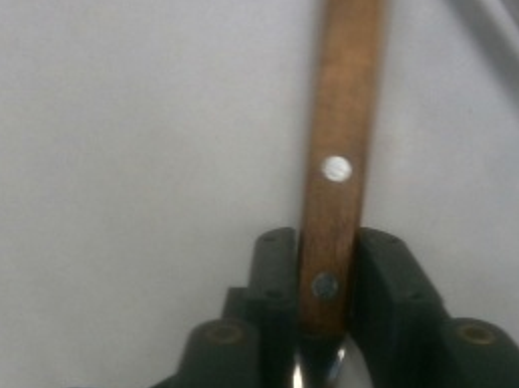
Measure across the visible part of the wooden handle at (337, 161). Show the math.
Actual size ≈ 1.1 cm
Edges: (308, 158), (364, 165)
Apparent size = √((364 - 308)² + (165 - 158)²) = 56 px
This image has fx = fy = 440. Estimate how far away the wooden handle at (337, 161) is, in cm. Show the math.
Depth = focal length · actual size / apparent size = 440 · 1.1 / 56 = 8.6 cm
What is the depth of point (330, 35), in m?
0.09
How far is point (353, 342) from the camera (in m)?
0.09
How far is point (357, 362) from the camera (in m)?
0.09
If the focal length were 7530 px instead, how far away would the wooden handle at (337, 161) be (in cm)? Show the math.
Depth = focal length · actual size / apparent size = 7530 · 1.1 / 56 = 147.9 cm
